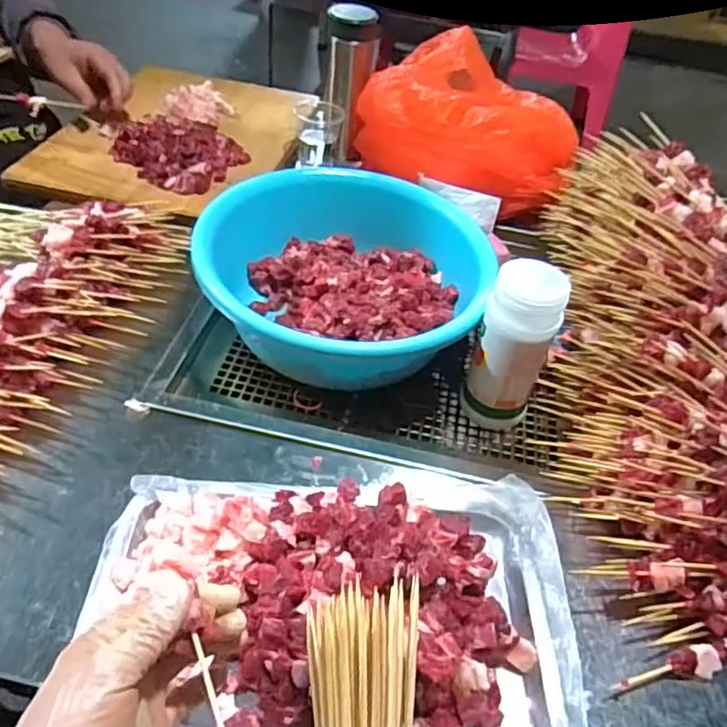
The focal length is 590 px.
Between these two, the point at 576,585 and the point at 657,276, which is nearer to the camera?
the point at 576,585

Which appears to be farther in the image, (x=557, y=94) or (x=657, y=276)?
(x=557, y=94)

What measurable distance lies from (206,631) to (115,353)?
35.0 cm

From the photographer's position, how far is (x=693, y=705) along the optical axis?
399mm

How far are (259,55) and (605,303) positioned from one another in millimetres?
1894

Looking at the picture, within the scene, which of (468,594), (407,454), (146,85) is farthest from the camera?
(146,85)

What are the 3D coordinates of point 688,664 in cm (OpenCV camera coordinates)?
(22.4, 20.7, 40.9)

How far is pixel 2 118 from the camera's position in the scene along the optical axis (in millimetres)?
861

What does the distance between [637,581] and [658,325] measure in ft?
0.703

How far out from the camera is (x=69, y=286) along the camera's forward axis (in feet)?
1.893

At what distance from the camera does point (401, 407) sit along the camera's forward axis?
708 millimetres

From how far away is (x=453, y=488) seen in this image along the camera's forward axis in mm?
487

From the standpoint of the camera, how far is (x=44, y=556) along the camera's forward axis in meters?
0.427

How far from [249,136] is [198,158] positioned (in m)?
0.164

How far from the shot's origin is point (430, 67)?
833mm

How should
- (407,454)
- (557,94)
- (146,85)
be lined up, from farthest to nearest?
1. (557,94)
2. (146,85)
3. (407,454)

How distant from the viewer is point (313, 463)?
0.506 metres

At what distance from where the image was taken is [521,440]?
0.567 m

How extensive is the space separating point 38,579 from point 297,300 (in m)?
0.359

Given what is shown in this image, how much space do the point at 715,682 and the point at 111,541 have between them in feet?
1.419

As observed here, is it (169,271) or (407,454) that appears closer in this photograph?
(407,454)

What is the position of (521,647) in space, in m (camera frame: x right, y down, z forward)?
(0.106, 0.190, 0.397)

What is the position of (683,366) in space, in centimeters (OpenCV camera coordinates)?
(25.2, 0.2, 46.7)
